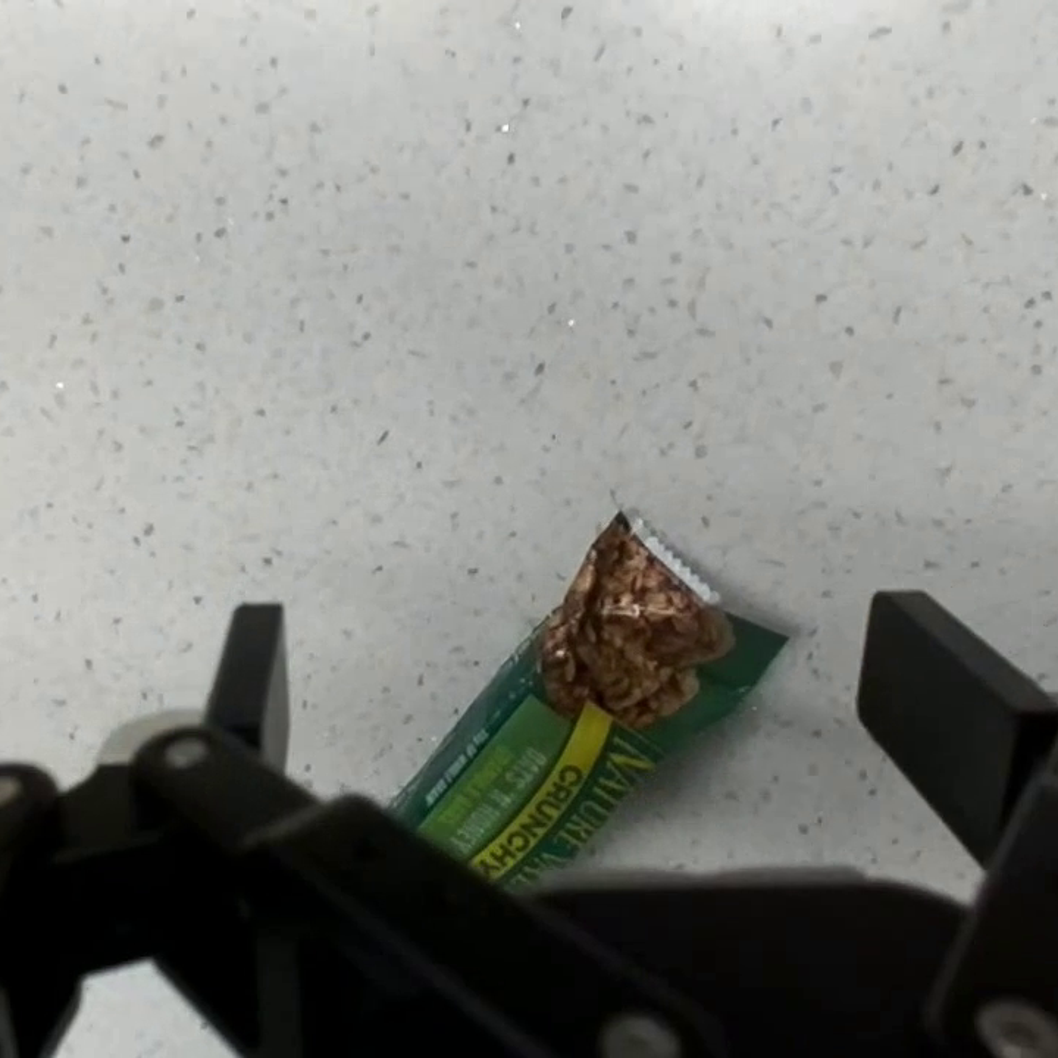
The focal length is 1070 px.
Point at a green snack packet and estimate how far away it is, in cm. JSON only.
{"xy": [639, 663], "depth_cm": 24.7}
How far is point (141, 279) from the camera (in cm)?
25.5
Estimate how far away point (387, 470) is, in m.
0.258
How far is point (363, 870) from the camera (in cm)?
8.8
